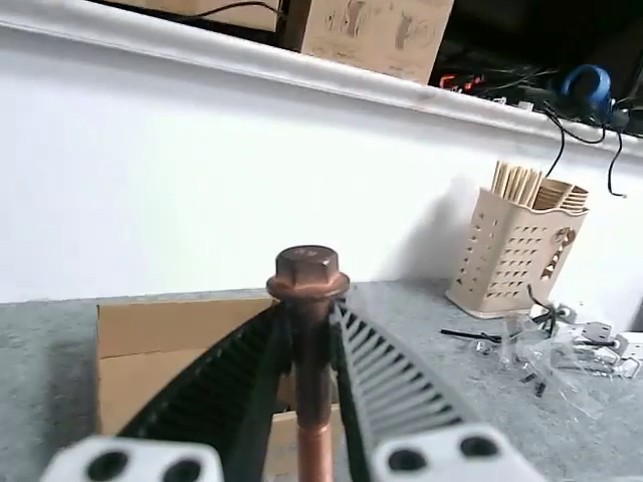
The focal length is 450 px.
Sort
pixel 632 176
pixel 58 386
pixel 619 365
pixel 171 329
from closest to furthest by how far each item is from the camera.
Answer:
1. pixel 58 386
2. pixel 171 329
3. pixel 619 365
4. pixel 632 176

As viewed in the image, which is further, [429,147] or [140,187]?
[429,147]

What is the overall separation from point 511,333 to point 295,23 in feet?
1.451

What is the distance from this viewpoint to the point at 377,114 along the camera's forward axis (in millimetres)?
548

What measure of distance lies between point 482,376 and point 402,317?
11.9 cm

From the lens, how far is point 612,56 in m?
0.900

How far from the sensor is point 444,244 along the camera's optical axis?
0.691m

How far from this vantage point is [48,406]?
0.322 m

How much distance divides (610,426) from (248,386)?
1.536 ft

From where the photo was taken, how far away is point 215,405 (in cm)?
9.0

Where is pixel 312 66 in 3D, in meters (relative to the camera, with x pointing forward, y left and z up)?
(0.467, 0.009, 0.179)

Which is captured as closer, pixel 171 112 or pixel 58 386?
pixel 58 386

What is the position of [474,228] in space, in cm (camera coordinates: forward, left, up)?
(62.3, -20.9, 1.7)

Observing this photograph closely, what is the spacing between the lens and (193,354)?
0.404m

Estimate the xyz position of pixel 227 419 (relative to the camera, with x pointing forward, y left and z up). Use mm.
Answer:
(87, 18, -34)

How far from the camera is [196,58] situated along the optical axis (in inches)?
16.16

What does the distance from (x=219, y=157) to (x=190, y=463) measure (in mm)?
424

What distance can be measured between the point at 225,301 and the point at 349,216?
232mm

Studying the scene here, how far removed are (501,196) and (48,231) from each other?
52.1 centimetres

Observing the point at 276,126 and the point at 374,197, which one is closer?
the point at 276,126

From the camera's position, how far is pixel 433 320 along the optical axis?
57.1 cm

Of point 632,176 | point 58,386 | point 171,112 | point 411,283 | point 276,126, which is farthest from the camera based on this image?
point 632,176

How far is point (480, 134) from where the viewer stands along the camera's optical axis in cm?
64.3
